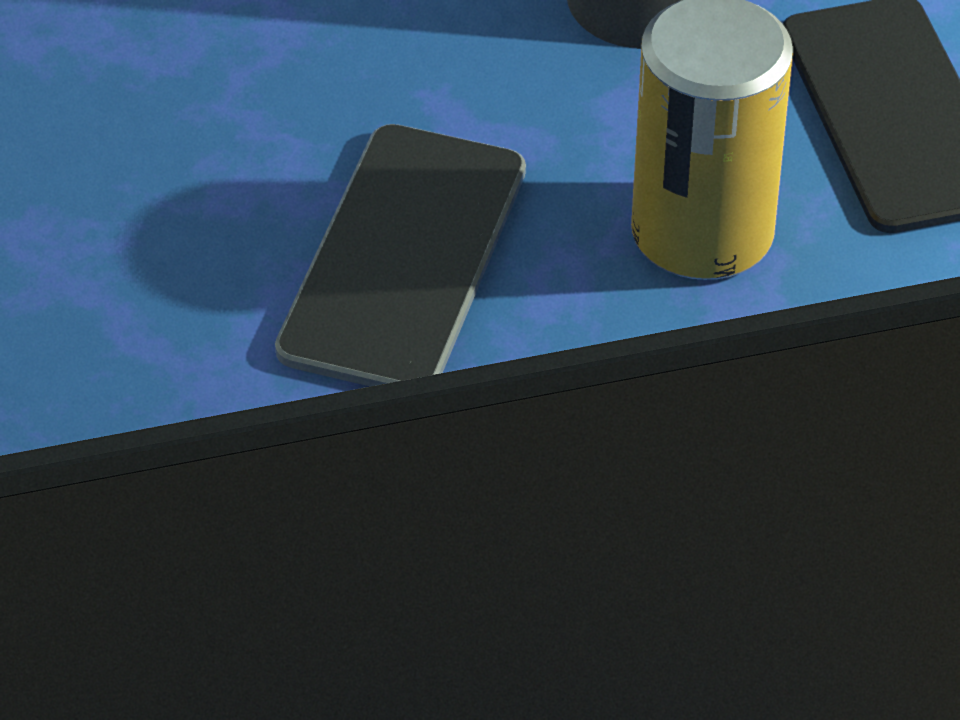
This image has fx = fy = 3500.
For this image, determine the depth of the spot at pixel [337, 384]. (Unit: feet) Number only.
5.1
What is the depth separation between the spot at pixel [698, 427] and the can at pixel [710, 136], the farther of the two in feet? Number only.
1.6
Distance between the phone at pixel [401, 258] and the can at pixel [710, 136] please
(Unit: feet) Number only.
0.5
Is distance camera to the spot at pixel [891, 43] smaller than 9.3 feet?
yes
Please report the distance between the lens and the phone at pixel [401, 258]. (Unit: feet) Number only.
5.2
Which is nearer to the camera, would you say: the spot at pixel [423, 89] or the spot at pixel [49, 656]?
spot at pixel [49, 656]
